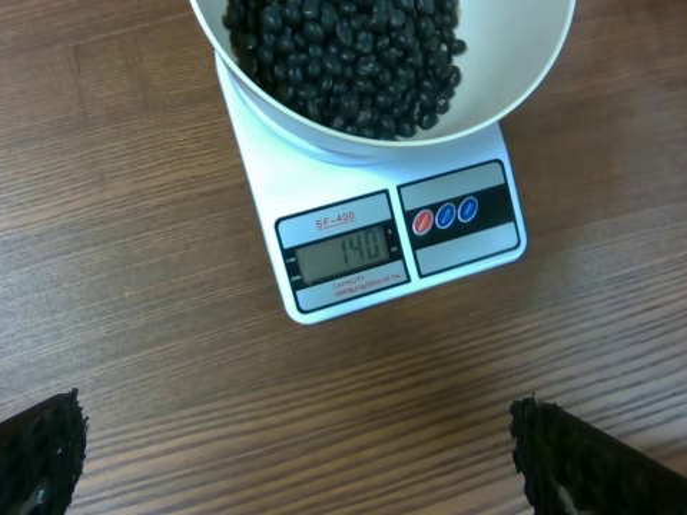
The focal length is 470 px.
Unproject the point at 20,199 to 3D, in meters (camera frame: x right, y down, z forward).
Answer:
(-0.182, -0.033, 0.248)

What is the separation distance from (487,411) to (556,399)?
0.047 m

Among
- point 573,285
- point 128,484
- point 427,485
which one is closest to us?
point 128,484

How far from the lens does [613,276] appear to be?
31.8cm

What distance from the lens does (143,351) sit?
257mm

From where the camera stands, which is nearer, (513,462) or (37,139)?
(37,139)

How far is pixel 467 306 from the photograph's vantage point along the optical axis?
29.7cm

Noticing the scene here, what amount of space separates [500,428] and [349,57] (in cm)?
23.5

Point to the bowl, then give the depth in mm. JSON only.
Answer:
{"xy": [525, 86], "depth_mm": 197}

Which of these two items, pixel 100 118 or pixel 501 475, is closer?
pixel 100 118

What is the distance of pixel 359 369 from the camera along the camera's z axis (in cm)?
28.1

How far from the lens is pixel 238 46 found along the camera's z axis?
8.94 inches

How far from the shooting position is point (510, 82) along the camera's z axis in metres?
0.212

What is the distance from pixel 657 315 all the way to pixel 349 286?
21.5cm

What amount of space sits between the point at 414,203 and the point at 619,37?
0.200 m

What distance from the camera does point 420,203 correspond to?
10.69 inches

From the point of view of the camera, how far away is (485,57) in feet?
0.796

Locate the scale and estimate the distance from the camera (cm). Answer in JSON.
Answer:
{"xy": [317, 299], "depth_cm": 26.1}

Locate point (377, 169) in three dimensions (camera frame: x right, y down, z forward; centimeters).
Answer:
(1.8, -5.0, 26.5)
